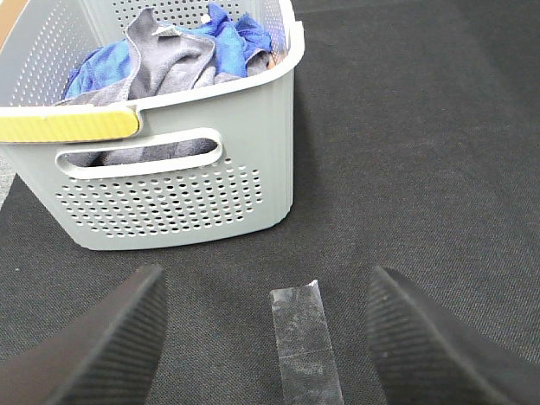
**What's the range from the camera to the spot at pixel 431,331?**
86 millimeters

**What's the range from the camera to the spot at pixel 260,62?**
531 millimeters

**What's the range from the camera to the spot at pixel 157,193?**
352 millimeters

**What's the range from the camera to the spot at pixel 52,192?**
348 millimeters

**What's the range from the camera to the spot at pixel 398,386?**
101 millimeters

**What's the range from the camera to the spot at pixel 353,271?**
401 millimeters

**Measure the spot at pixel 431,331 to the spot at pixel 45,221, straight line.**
465 millimeters

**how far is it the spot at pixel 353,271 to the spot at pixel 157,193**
191 millimeters

